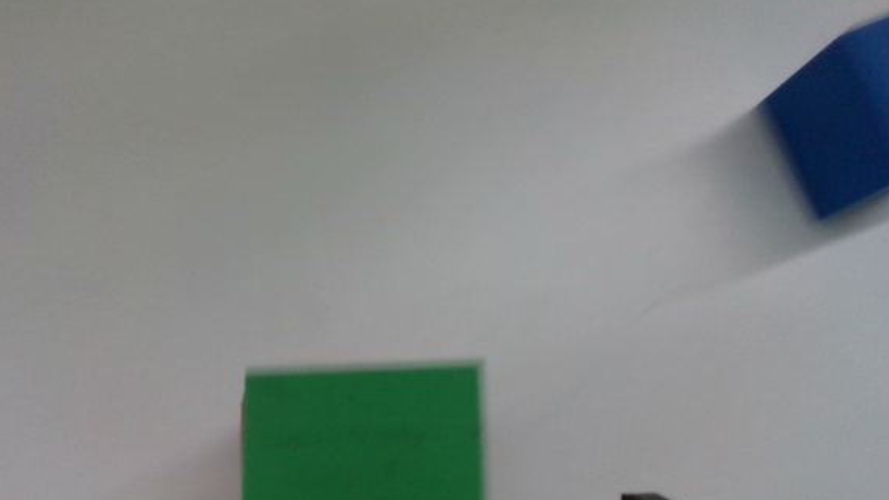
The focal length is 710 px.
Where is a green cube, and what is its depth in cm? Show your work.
Pixel: (363, 477)
Opposite edges: (244, 459), (481, 459)
Apparent size = 481 − 244 = 237 px
Actual size ≈ 4.6 cm
Depth = focal length × actual size / apparent size = 710 × 4.6 / 237 = 13.8 cm
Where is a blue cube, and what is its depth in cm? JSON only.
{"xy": [834, 107], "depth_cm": 21.0}
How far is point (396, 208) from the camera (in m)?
0.226
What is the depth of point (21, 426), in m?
0.213
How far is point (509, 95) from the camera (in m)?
0.234
